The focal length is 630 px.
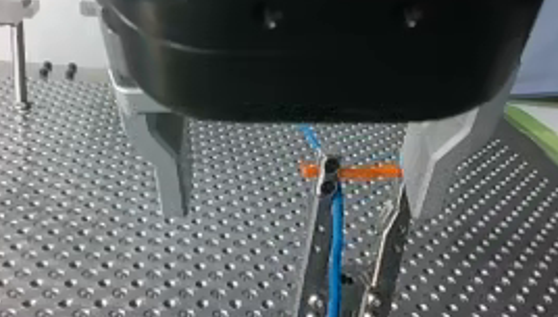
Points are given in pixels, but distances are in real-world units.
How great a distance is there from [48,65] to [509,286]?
592 millimetres

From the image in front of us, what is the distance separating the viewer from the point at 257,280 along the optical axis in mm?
410

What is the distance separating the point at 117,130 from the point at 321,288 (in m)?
0.459

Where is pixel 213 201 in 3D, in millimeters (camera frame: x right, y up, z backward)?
(-52, -34, -502)

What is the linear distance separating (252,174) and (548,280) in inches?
9.74

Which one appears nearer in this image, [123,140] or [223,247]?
[223,247]

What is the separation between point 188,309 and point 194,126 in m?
0.302

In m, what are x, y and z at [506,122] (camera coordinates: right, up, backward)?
(0.276, 0.044, -0.781)

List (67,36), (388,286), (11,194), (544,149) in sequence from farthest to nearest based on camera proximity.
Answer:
(67,36), (544,149), (11,194), (388,286)

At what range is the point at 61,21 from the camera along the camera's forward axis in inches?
45.31

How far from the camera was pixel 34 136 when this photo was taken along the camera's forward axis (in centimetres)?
57.8

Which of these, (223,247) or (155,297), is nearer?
(155,297)

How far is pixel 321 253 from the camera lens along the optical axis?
19.2 cm

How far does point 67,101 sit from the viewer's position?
0.673 m

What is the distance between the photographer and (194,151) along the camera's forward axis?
59.1 cm

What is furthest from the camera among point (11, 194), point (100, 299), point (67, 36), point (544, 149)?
point (67, 36)

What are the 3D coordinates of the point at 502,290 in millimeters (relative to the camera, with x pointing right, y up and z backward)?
(151, -90, -434)

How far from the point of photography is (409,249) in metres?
0.470

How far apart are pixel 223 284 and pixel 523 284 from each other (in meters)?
0.209

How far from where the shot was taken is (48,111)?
637 millimetres

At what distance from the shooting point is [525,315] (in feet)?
1.352

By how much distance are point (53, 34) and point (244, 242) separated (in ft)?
2.811
